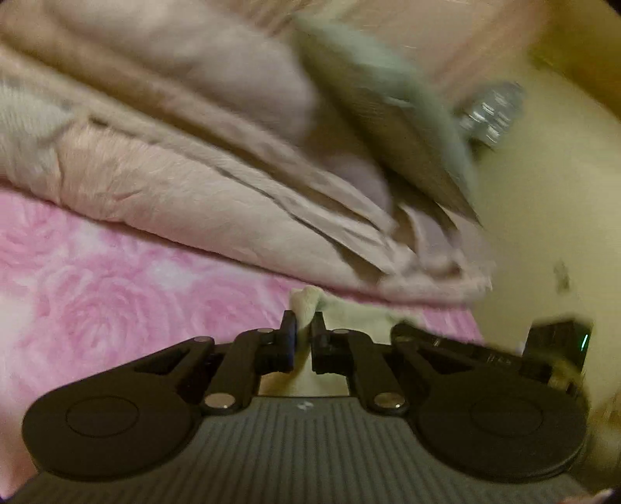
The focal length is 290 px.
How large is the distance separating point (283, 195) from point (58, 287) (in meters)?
0.203

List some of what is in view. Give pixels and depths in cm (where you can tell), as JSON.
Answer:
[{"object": "thick folded beige blanket", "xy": [233, 186], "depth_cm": 23.3}, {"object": "pink floral bedspread", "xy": [117, 295], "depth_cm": 15.9}, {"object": "cream wall", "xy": [543, 233], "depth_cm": 126.0}, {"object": "grey-green cushion", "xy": [388, 113]}, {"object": "pale cream garment", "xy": [349, 310]}, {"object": "clear plastic bottle", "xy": [489, 113]}]

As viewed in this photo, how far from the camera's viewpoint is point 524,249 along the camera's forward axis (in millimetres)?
1344

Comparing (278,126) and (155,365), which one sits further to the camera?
(278,126)

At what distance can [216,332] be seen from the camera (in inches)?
7.80

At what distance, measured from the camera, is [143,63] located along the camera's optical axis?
0.156 metres

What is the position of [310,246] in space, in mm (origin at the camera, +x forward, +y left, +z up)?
(299, -4, 5)

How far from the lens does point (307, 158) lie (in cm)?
26.9

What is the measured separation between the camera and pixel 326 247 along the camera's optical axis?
311mm

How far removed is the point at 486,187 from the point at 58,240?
1988 millimetres

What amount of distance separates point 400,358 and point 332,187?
0.235m

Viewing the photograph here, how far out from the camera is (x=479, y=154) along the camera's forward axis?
5.284ft

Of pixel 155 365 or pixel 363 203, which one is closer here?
pixel 155 365

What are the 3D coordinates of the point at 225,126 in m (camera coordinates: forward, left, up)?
(0.215, 0.067, 0.102)

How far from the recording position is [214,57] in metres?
0.181

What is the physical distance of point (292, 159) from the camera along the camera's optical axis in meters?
0.260

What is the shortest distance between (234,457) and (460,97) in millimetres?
1920

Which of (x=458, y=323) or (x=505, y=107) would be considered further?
(x=505, y=107)
